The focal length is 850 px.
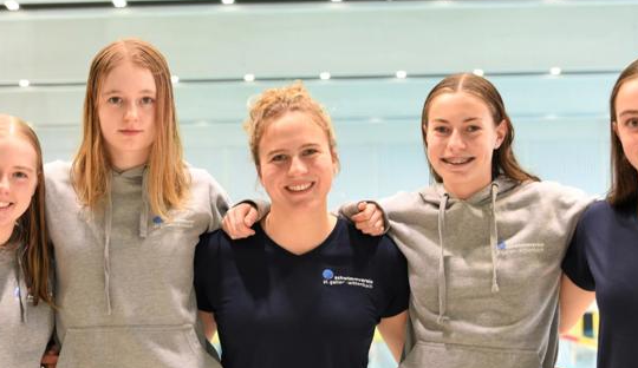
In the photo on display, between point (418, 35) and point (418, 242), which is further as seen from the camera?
point (418, 35)

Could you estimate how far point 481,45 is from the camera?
13.4m

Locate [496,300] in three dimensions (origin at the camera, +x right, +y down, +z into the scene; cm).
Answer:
(50, 33, 244)

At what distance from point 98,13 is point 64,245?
7274 mm

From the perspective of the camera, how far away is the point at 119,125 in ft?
7.80

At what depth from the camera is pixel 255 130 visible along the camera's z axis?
2475 millimetres

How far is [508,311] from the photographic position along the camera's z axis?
2.42 metres

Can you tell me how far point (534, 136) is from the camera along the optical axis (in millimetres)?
22587

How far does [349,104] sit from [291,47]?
12.9 ft

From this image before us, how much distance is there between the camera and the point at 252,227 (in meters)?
2.48

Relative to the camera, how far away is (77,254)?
92.1 inches

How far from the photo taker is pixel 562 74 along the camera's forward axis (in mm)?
13986

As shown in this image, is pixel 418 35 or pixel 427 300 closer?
pixel 427 300

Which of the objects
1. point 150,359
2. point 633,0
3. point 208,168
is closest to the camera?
point 150,359

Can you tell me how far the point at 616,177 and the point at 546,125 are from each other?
2108cm

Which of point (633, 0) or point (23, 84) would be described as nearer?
point (633, 0)

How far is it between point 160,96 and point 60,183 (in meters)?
0.40

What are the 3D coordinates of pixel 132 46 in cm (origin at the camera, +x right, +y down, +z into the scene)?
(-53, -39, 242)

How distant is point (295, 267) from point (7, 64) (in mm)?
11989

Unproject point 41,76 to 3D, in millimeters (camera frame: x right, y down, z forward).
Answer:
(-4336, -1702, 13057)

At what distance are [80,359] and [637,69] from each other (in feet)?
5.50

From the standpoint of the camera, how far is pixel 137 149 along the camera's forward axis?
8.02 feet

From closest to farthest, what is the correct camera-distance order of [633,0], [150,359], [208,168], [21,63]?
[150,359]
[633,0]
[21,63]
[208,168]
